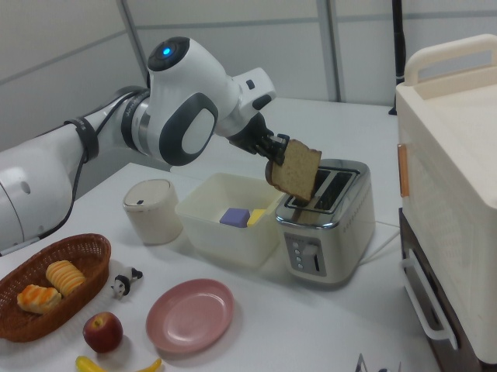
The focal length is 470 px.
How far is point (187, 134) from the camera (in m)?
0.671
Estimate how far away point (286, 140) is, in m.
0.848
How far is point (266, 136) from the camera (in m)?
0.838
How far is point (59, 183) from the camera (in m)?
0.551
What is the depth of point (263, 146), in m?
0.869
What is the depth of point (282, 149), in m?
0.847
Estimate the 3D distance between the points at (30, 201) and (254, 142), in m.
0.406
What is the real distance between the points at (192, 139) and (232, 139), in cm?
14.5
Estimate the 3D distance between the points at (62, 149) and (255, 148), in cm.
37.1
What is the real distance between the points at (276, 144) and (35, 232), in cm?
45.4
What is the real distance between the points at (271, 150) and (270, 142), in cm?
4.7
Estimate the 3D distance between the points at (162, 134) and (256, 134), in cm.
20.6
